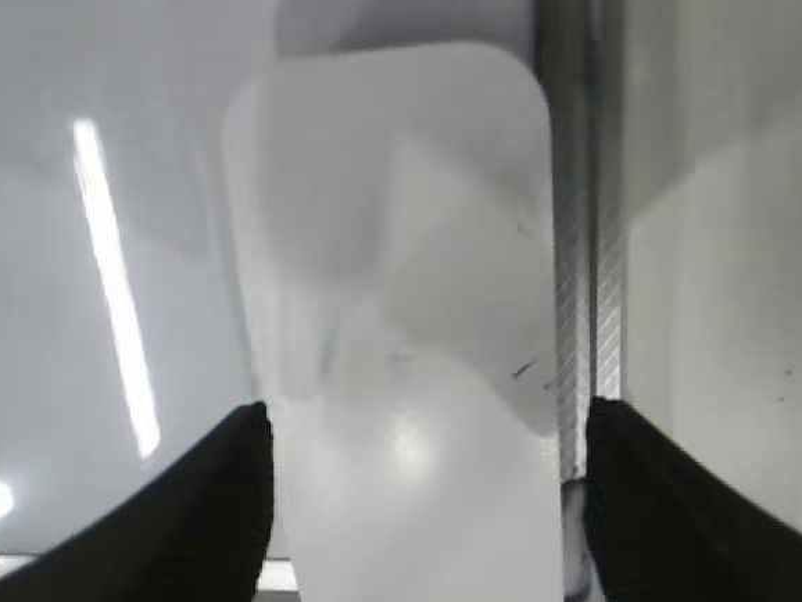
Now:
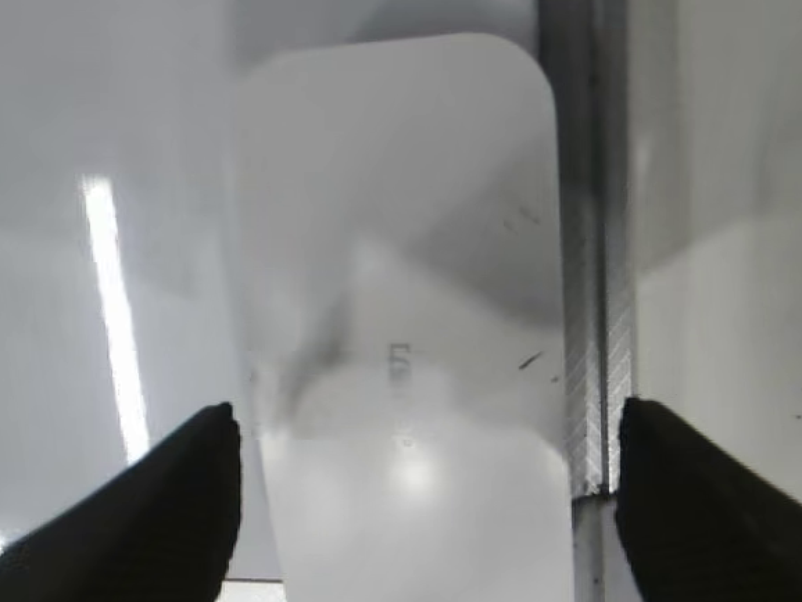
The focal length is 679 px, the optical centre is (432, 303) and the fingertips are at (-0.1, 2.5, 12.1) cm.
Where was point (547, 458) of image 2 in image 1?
[537, 447]
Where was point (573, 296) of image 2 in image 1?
[565, 295]
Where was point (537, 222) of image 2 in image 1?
[530, 235]
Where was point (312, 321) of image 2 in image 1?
[318, 316]
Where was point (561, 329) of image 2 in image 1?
[553, 340]
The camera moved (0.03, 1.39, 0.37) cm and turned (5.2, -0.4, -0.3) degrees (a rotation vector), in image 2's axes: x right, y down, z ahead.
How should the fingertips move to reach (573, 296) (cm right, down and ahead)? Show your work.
In image 1: (565, 295)
Lens distortion: small
Corrected for the turn = (565, 295) rotated by (-5.2, 0.4, 0.3) degrees = (570, 357)
Parallax in y = 357 - 296 = 61 px
Pixels from centre = 357 - 303 = 54 px
Depth = (focal length × move down - pixels from centre × move ahead) / parallax = (679 × 1.39 - 54 × 0.37) / 61 = (943.81 - 19.98) / 61 = 923.83 / 61 = 15.1 cm
Right of the camera = (x - centre x) × depth / focal length = (573 - 432) × 15.1 / 679 = 3.1 cm
Down from the camera = (y - centre y) × depth / focal length = (296 - 303) × 15.1 / 679 = -0.2 cm
Offset = (right, down, depth) - fingertips = (3.1, -0.2, 15.1) - (-0.1, 2.5, 12.1) = (3.2, -2.7, 3.0) cm
Between the fingers? no
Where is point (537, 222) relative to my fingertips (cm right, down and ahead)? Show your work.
In image 1: (530, 235)
Lens distortion: small
Corrected for the turn = (530, 235) rotated by (-5.2, 0.4, 0.3) degrees = (535, 297)
Parallax in y = 297 - 222 = 75 px
Pixels from centre = 297 - 303 = -6 px
Depth = (focal length × move down - pixels from centre × move ahead) / parallax = (679 × 1.39 - (-6) × 0.37) / 75 = (943.81 - (-2.22)) / 75 = 946.03 / 75 = 12.6 cm
Right of the camera = (x - centre x) × depth / focal length = (537 - 432) × 12.6 / 679 = 1.9 cm
Down from the camera = (y - centre y) × depth / focal length = (222 - 303) × 12.6 / 679 = -1.5 cm
Offset = (right, down, depth) - fingertips = (1.9, -1.5, 12.6) - (-0.1, 2.5, 12.1) = (2.0, -4.0, 0.5) cm
Between the fingers? no
